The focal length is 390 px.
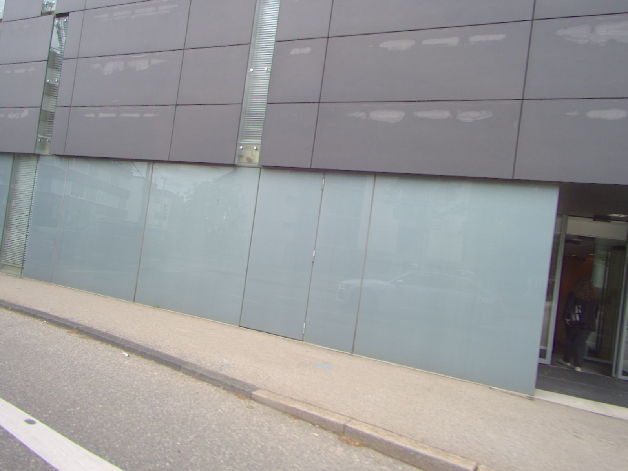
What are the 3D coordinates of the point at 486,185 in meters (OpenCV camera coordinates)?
(2.45, -0.68, 5.60)

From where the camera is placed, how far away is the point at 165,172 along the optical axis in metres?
7.65

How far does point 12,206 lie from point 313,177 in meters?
7.98

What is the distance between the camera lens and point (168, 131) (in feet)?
24.8

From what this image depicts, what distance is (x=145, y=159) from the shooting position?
773cm

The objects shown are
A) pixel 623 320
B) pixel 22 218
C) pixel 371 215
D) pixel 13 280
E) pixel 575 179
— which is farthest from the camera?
pixel 22 218

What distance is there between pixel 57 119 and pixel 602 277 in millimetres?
13332

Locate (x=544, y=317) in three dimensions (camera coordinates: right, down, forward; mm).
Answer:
(3054, 1050, 5186)

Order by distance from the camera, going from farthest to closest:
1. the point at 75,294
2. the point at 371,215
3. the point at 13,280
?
1. the point at 13,280
2. the point at 75,294
3. the point at 371,215

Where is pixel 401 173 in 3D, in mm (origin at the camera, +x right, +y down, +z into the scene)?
(1312, -900, 5876)

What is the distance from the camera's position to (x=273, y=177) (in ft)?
22.2

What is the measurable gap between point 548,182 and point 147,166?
23.1 ft

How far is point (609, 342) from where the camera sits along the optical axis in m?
8.82

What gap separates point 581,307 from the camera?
23.9ft

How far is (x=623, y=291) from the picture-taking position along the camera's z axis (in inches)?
332

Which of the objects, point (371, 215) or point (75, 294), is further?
point (75, 294)

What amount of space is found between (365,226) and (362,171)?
83cm

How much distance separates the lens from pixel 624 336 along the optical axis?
23.2 feet

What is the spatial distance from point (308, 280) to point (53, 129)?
697 centimetres

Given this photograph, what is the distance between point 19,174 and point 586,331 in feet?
42.2

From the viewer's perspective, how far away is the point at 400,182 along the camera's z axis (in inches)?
237

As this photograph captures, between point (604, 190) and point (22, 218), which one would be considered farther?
point (22, 218)

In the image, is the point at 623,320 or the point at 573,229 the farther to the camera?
the point at 573,229
